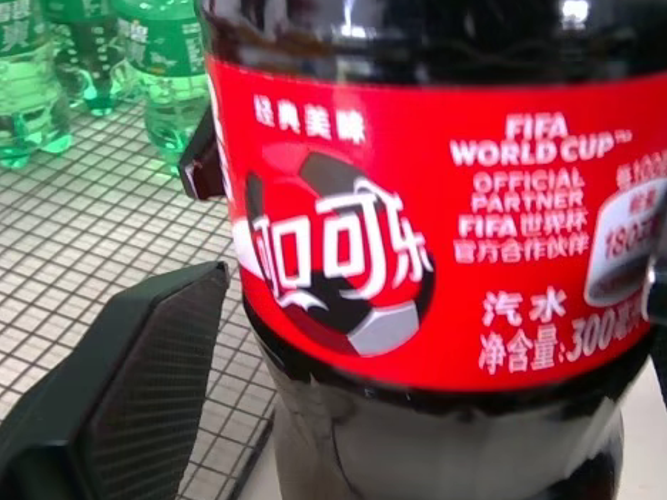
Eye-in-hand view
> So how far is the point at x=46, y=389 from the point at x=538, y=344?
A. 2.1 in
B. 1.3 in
A
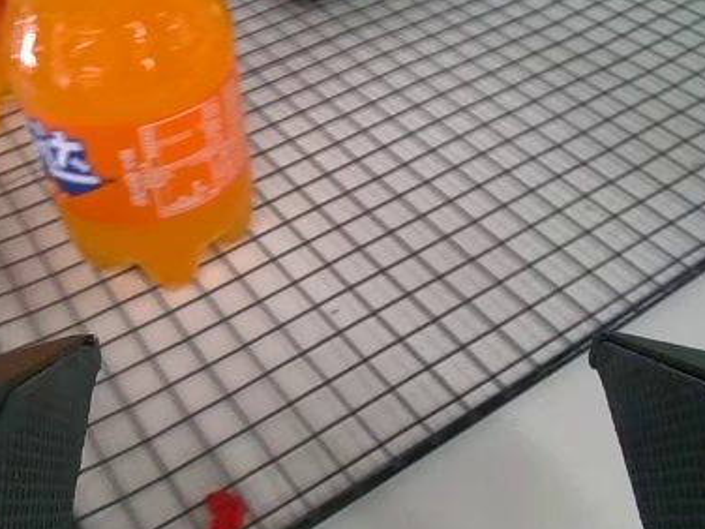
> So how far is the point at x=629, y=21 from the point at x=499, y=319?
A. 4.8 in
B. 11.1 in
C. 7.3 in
C
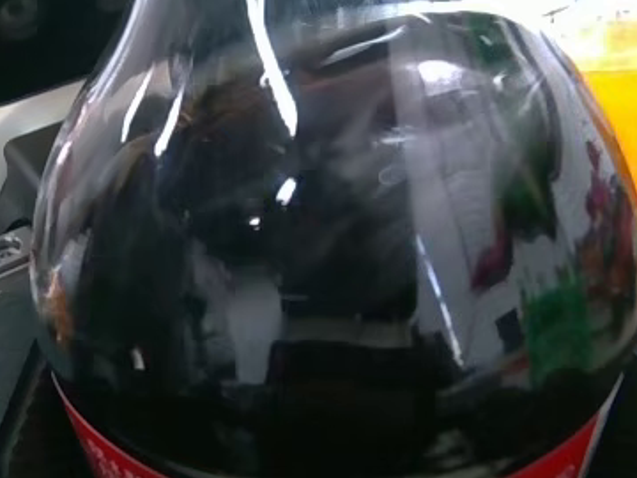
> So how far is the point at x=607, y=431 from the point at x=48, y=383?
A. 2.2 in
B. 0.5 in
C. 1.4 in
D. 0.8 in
A
